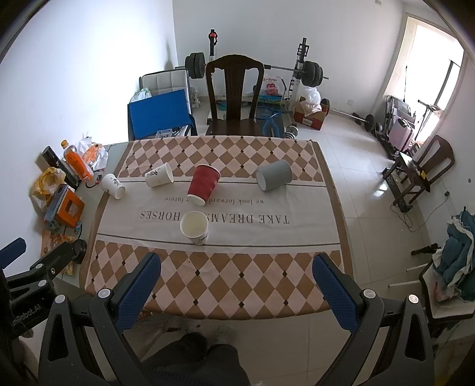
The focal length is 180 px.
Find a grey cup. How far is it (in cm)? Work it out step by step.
Position in the image: (274, 175)
Endpoints: (256, 180), (291, 170)
Apparent size = sqrt((291 - 256)**2 + (180 - 170)**2) = 36 px
Actual size ~ 12.2 cm
Depth = focal length * actual size / apparent size = 180 * 12.2 / 36 = 61.0 cm
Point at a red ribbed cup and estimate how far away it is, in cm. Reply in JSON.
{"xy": [203, 183], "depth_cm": 55.1}
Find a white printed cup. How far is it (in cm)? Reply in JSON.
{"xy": [159, 175], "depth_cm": 57.9}
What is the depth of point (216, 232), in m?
0.541
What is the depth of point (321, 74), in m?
1.483
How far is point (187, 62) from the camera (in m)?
1.458
